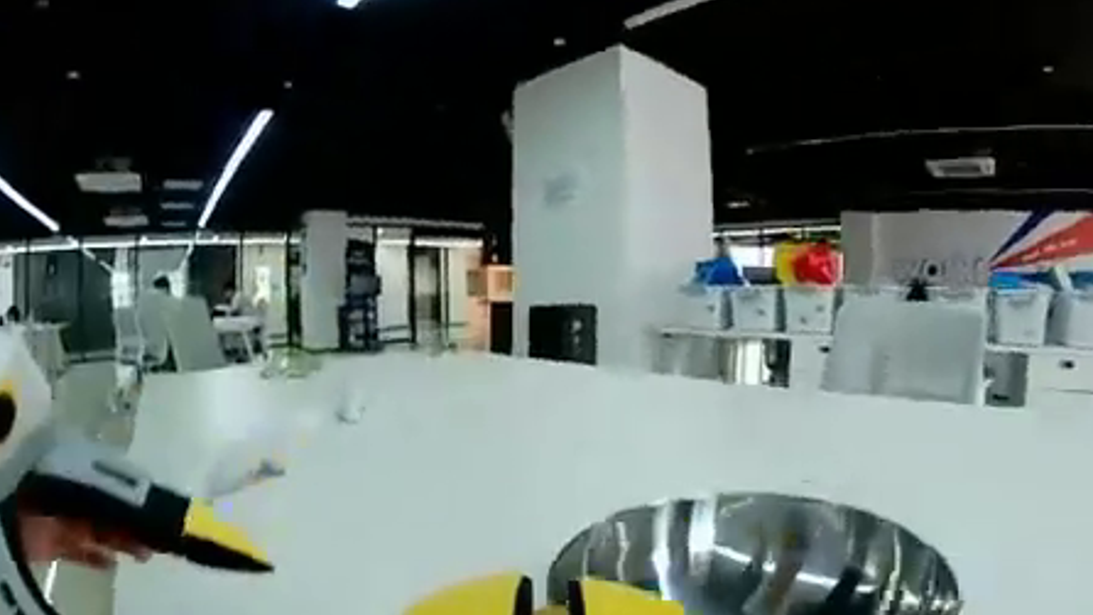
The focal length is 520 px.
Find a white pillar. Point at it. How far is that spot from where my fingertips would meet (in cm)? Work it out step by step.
Where the fingertips would meet: pixel (593, 538), depth ≈ 12.8 cm
White pillar: pixel (611, 143), depth ≈ 299.7 cm
Ahead = object depth - fingertip depth = 299.7 - 12.8 = 286.9 cm
Right of the fingertips ≈ 35.8 cm
Down from the fingertips ≈ -117.6 cm
Distance = √(ahead² + right² + down²) = √(286.9² + 35.8² + (-117.6)²) = 312.1 cm
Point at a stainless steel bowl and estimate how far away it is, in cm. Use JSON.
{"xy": [824, 594], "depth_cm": 22.1}
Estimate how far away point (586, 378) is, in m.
1.307
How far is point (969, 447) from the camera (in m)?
0.556
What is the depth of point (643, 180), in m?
3.046
